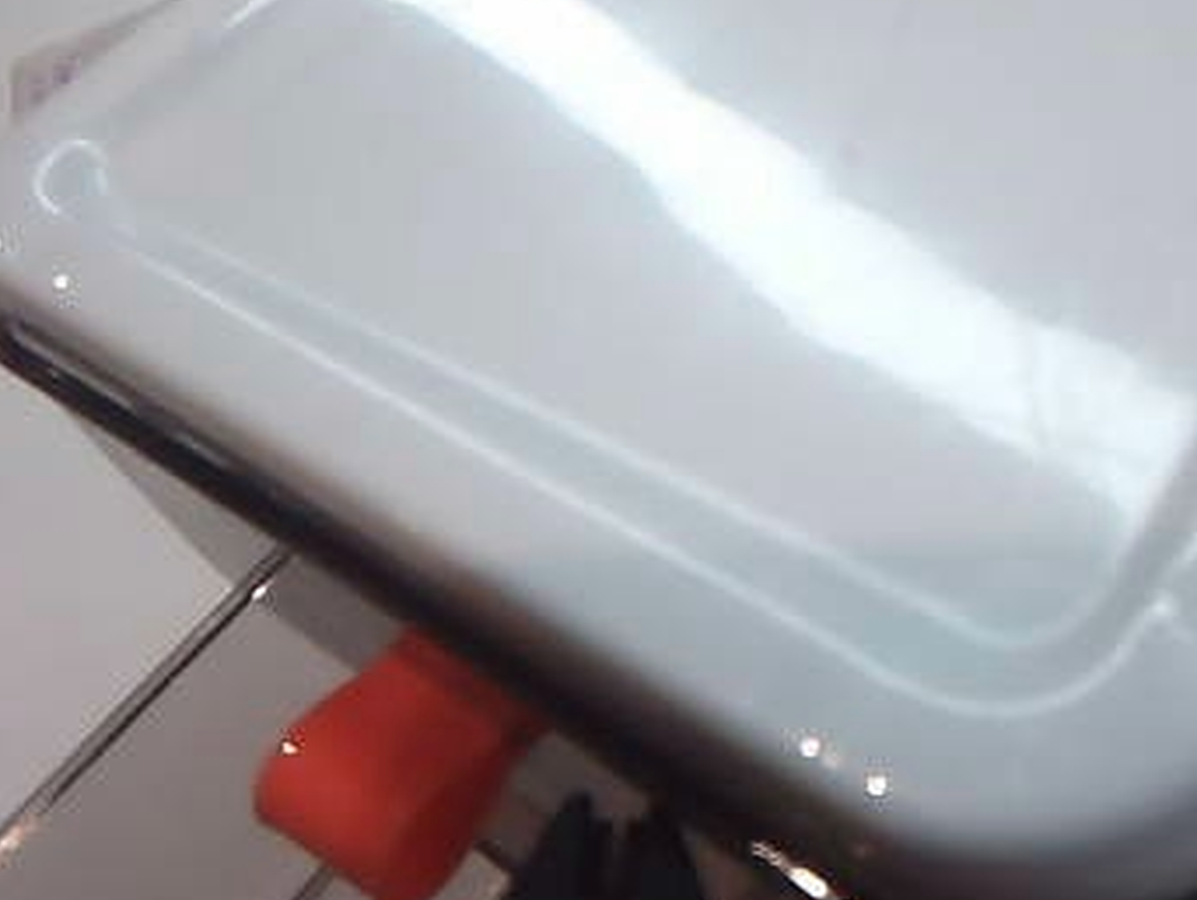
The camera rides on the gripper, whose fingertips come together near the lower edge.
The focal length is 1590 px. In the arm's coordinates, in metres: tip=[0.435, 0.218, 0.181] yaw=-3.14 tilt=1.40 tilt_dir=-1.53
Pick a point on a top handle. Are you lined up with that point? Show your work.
Top handle: pixel (386, 758)
Where the gripper would land, going straight down: (623, 867)
Error right in the picture ~ -0.024 m
Error up in the picture ~ 0.017 m
Picture right, in the arm's axes = (cos(yaw), sin(yaw)) = (cos(-3.14), sin(-3.14)) = (-1.000, -0.002)
Picture up, in the arm's axes = (-sin(yaw), cos(yaw)) = (0.002, -1.000)
Move = error right * picture right + error up * picture up = -0.024 * (-1.000, -0.002) + 0.017 * (0.002, -1.000) = (0.024, -0.017) m
New position = tip + move = (0.435, 0.218) + (0.024, -0.017) = (0.459, 0.201) m
Length of the move = sqrt(0.024**2 + (-0.017)**2) = 0.029 m
Lined up (within 0.02 m)? 0.029 >= 0.02, so no
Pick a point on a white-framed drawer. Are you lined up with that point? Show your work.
White-framed drawer: pixel (1034, 113)
Where the gripper would land, going straight down: (623, 867)
Error right in the picture ~ 0.031 m
Error up in the picture ~ 0.050 m
Picture right, in the arm's axes = (cos(yaw), sin(yaw)) = (cos(-3.14), sin(-3.14)) = (-1.000, -0.002)
Picture up, in the arm's axes = (-sin(yaw), cos(yaw)) = (0.002, -1.000)
Move = error right * picture right + error up * picture up = 0.031 * (-1.000, -0.002) + 0.050 * (0.002, -1.000) = (-0.031, -0.050) m
New position = tip + move = (0.435, 0.218) + (-0.031, -0.050) = (0.404, 0.168) m
Length of the move = sqrt((-0.031)**2 + (-0.050)**2) = 0.059 m
Lined up (within 0.02 m)? 0.059 >= 0.02, so no
